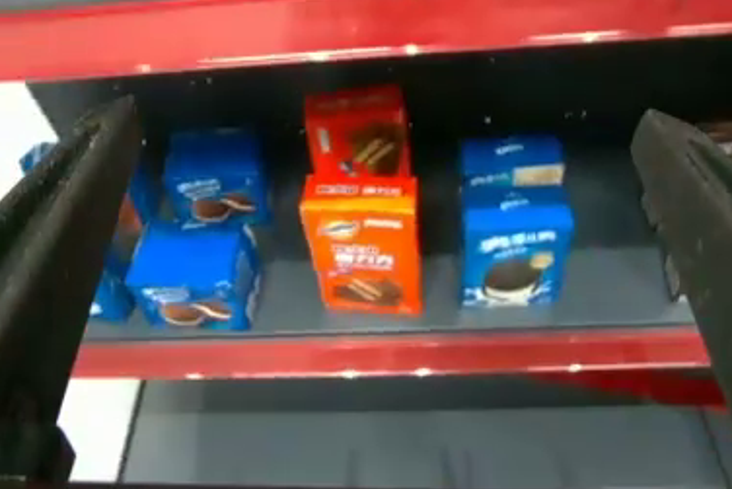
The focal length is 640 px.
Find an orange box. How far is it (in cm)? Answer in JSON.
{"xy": [361, 225], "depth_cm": 57.8}
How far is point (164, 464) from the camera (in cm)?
101.3
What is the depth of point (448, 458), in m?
0.975
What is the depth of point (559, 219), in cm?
58.3
